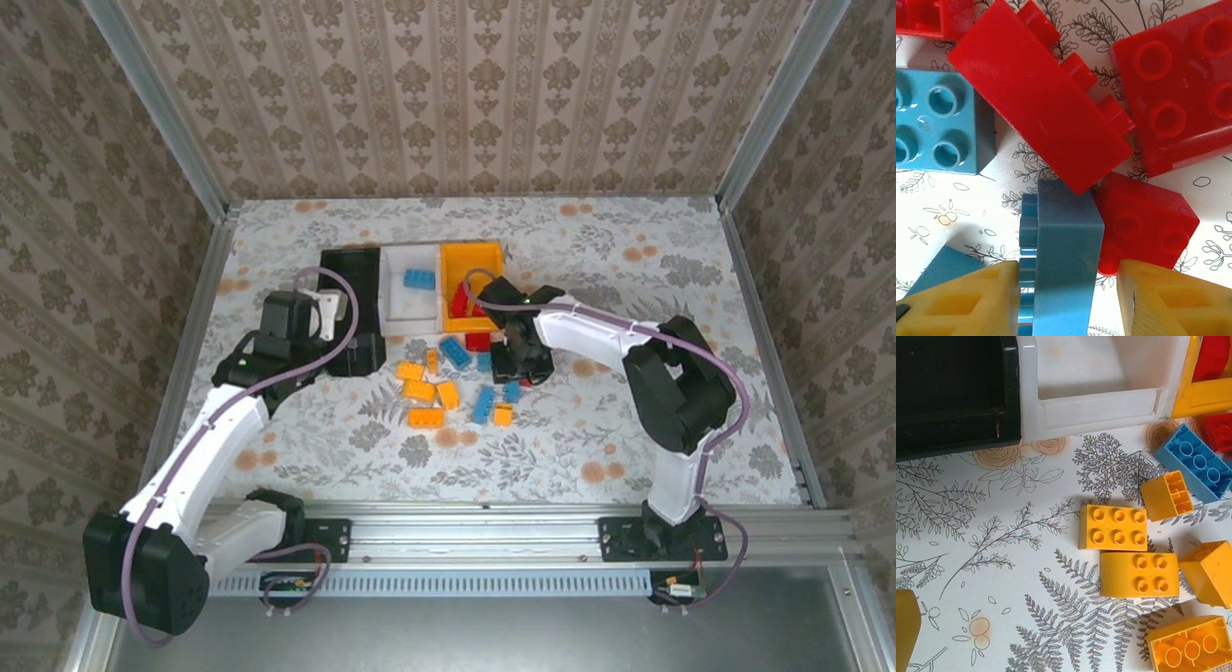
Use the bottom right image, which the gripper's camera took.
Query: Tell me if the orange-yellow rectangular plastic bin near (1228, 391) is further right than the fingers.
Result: Yes.
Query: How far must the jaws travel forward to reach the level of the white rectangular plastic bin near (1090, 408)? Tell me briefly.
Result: The white rectangular plastic bin near (1090, 408): 16.5 cm.
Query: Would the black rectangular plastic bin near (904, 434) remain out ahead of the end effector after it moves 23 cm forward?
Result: No.
